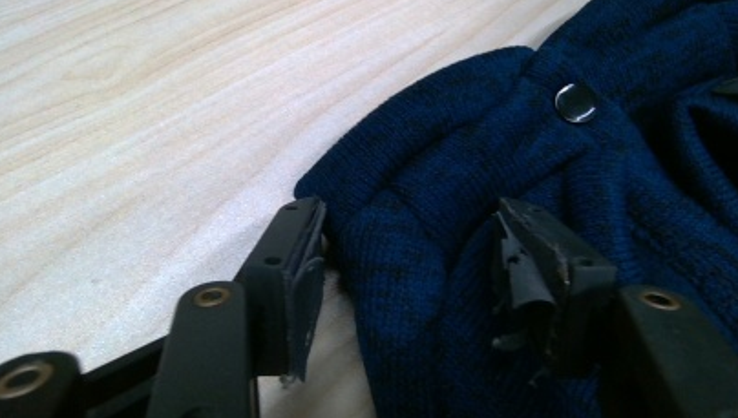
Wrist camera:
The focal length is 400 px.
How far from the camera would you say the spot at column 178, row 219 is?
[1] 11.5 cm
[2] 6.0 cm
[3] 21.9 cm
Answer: 1
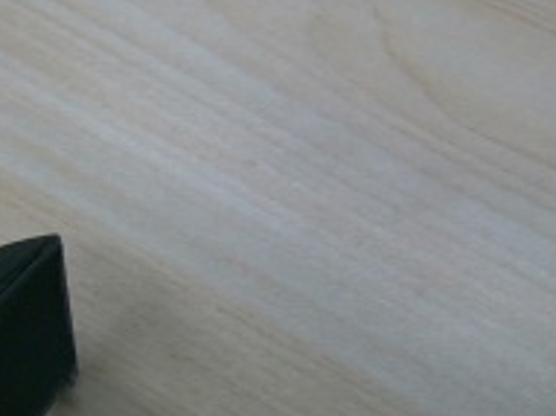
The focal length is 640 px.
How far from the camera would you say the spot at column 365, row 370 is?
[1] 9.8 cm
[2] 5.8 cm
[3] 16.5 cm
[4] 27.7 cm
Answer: 1
